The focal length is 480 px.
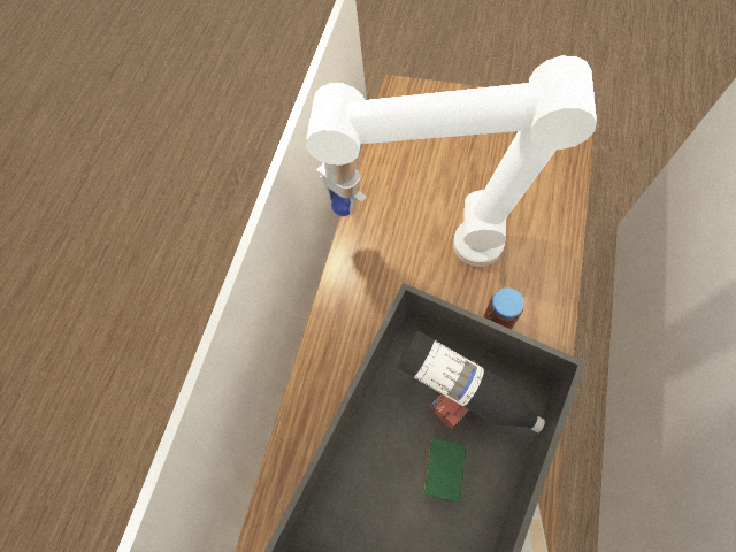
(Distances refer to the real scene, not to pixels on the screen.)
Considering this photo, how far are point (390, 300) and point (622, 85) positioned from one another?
1.81m

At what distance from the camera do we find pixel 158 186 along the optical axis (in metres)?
2.23

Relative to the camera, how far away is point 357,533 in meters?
1.00

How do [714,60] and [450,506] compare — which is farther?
[714,60]

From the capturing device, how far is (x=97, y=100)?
248.1cm

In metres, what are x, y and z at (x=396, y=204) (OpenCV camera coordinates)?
(0.078, -0.199, 1.319)

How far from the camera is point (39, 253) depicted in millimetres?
2131

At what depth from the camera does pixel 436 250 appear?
1253mm

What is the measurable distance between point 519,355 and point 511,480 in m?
0.26

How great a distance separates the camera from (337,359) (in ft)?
3.80

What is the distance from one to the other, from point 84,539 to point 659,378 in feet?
6.31

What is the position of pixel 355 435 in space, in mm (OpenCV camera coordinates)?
(-27, 361, 1081)

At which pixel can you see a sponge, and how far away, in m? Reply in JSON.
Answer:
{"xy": [445, 469], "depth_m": 1.004}

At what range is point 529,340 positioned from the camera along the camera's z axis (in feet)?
3.17

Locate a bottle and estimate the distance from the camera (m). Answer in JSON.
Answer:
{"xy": [467, 383], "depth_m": 0.940}

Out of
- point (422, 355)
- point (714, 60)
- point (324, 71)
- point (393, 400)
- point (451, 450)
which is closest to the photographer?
point (422, 355)

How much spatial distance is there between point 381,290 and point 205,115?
1661mm

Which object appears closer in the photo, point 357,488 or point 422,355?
point 422,355

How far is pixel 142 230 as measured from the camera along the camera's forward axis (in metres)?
2.13

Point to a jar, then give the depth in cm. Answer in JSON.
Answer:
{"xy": [505, 307], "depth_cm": 103.4}
